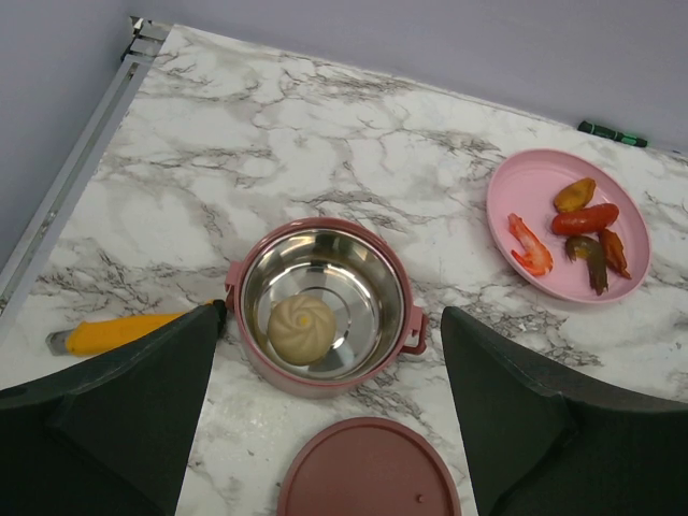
Of the bun bowl located at x=323, y=387 and the spot at x=340, y=175, the shallower in depth is the bun bowl located at x=323, y=387.
Measured in 3D, the distance from the plate located at x=516, y=188 to the spot at x=658, y=311 is 21.0 centimetres.
The food located at x=584, y=218 has a depth from the camera of 47.3 centimetres.
The depth at the plate located at x=516, y=188 is 50.4 centimetres.
The spot at x=658, y=311 is at a depth of 47.2 centimetres.
The distance between the lens and the spot at x=433, y=256 is 45.0 centimetres.
